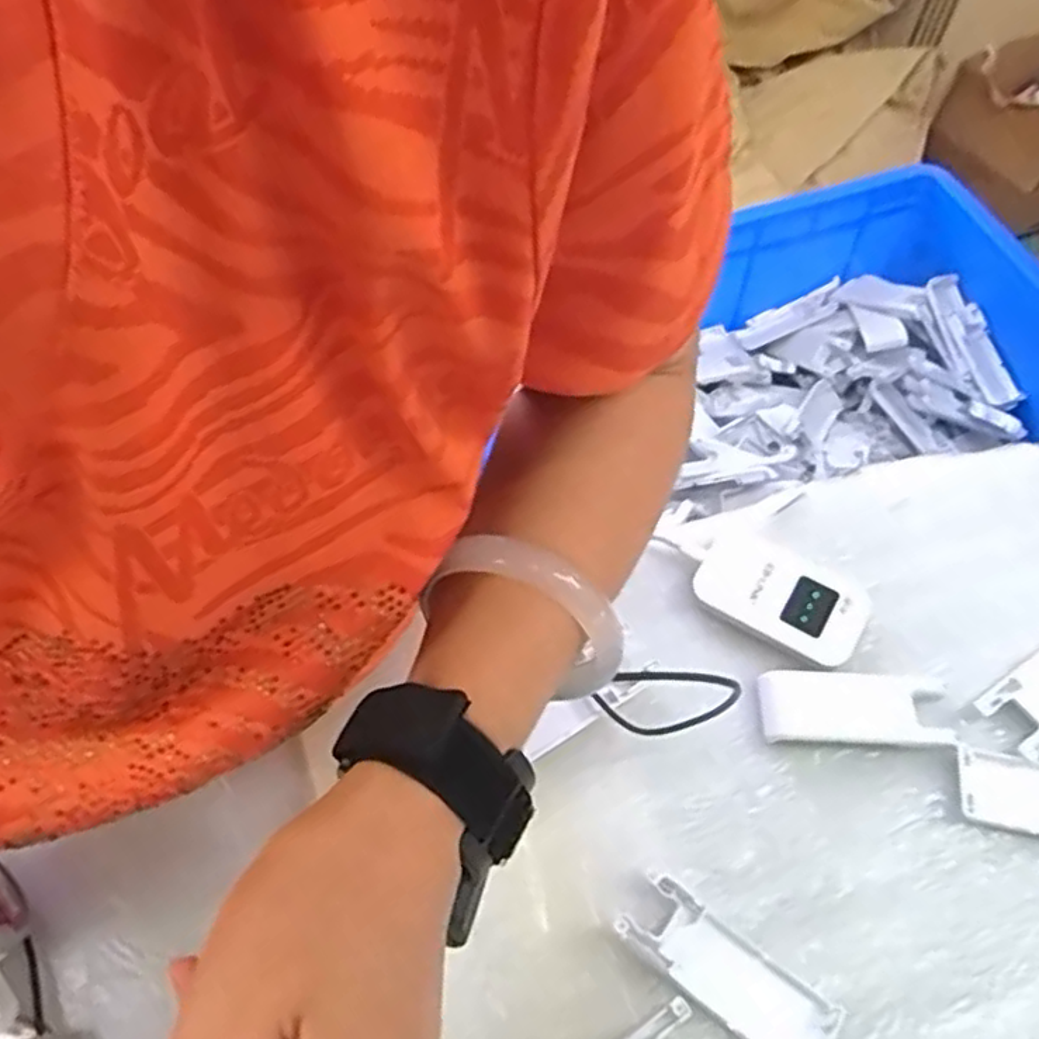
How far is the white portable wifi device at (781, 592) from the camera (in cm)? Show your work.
Edge pixels: (701, 558), (861, 638)
True span ≈ 10.9 cm
Apparent span = √((861 - 701)² + (638 - 558)²) = 179 px
Focal length ≈ 840 px
Distance from the camera = focal length · true span / apparent span = 840 · 10.9 / 179 = 51.2 cm
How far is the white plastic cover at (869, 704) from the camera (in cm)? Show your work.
Edge pixels: (760, 726), (955, 733)
True span ≈ 11.1 cm
Apparent span = √((955 - 760)² + (733 - 726)²) = 195 px
Distance from the camera = focal length · true span / apparent span = 840 · 11.1 / 195 = 47.8 cm
